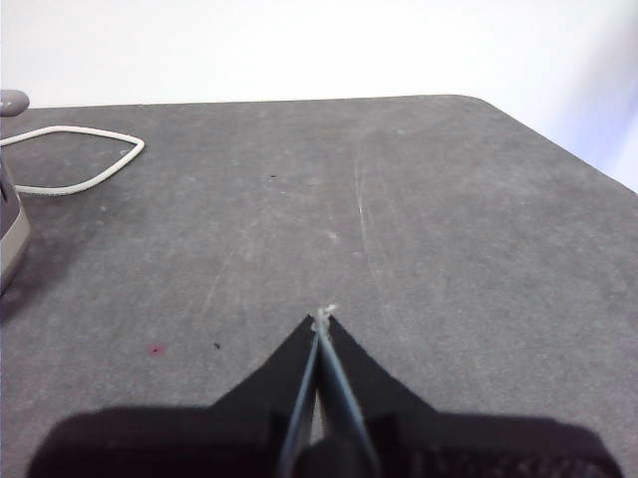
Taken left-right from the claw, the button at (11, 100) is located 19.2 cm left.
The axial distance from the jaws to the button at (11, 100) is 17.1 cm.
